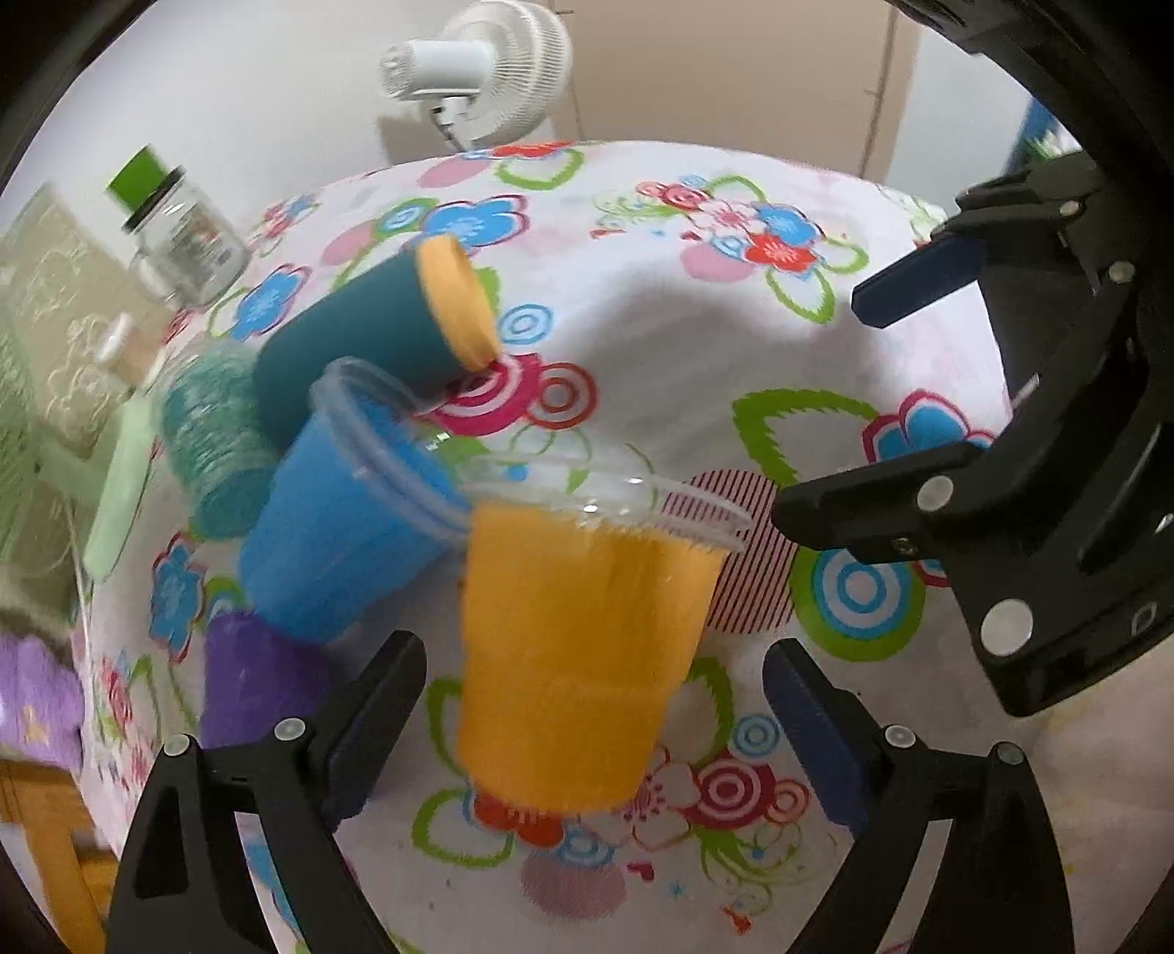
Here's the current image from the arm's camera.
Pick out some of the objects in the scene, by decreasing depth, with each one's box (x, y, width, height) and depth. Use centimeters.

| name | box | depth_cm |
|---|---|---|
| dark teal cylinder | [253, 245, 217, 206] | 14.3 |
| purple cloth | [200, 611, 132, 138] | 10.9 |
| blue plastic cup | [238, 358, 230, 286] | 10.2 |
| orange plastic cup | [458, 455, 292, 359] | 8.6 |

